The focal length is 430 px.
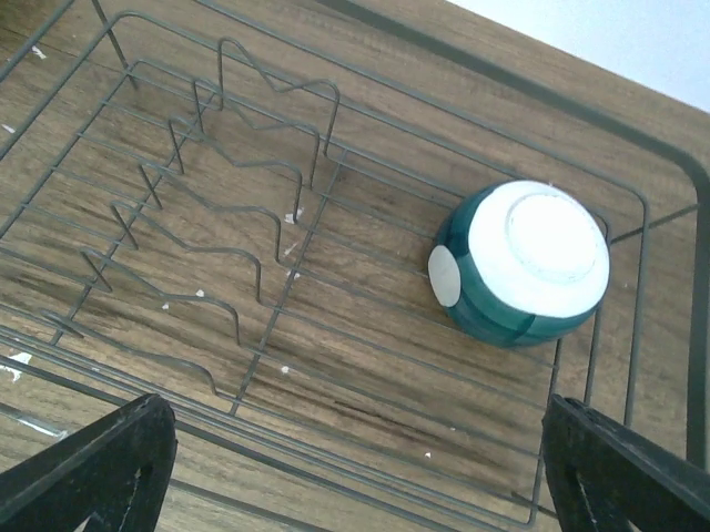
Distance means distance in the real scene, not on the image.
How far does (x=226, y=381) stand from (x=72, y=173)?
17.7cm

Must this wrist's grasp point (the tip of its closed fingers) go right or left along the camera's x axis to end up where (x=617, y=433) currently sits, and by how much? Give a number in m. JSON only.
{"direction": "right", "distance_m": 0.043}

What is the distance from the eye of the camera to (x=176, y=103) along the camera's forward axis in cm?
33.5

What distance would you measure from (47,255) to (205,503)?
0.614 feet

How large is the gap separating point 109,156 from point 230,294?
13.6 cm

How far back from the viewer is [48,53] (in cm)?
32.7

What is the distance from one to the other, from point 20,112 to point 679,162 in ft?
1.46

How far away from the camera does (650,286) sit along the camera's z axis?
1.186 ft

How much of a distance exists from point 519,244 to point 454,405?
121mm

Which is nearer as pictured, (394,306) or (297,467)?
(297,467)

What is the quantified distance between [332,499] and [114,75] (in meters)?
0.34

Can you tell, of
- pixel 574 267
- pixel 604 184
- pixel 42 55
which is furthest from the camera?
pixel 604 184

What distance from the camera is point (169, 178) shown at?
31.2 centimetres

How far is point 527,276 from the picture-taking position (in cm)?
24.7

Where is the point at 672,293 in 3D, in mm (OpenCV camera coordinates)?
(271, 23, 363)

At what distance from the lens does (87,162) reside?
0.30 meters

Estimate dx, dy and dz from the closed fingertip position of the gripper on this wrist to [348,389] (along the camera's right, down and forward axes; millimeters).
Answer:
(-4, 48, 192)

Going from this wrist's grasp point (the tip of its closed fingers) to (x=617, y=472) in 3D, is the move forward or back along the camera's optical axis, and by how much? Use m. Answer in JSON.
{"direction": "back", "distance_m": 0.027}

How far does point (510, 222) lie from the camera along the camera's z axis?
9.97 inches

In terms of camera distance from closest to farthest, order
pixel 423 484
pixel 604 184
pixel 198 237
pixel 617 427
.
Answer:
1. pixel 617 427
2. pixel 423 484
3. pixel 198 237
4. pixel 604 184

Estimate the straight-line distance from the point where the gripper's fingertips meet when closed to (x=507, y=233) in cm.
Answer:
18.9

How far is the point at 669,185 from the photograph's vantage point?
40.4cm

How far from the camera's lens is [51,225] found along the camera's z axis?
0.29 metres

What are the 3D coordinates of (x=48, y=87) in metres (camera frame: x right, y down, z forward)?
(-0.226, -0.133, 0.318)

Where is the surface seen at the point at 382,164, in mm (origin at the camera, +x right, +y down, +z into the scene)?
(24, -82, 351)

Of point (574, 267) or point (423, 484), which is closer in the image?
point (574, 267)
